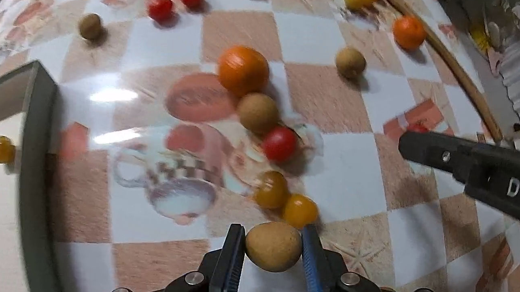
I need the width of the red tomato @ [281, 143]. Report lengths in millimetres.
It's about 23 mm across.
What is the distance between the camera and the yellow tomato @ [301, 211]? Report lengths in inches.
Roughly 5.7 in.
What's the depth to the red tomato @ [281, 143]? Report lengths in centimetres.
It's 15.0 cm away.
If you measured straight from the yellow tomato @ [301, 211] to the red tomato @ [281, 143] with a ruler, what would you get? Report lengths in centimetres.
Just about 4.2 cm.
